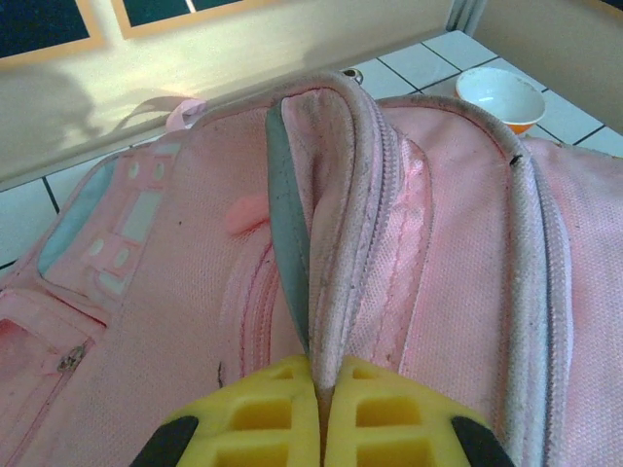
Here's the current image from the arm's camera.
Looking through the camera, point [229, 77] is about 20.6 inches away.
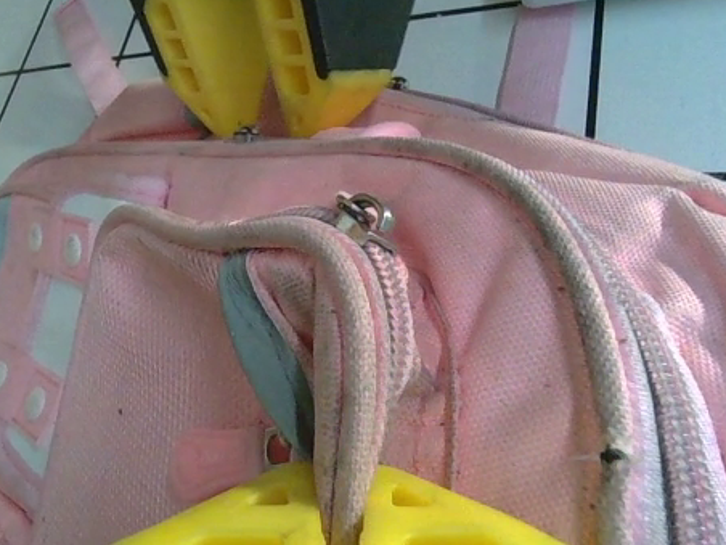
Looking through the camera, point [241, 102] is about 9.4 inches away.
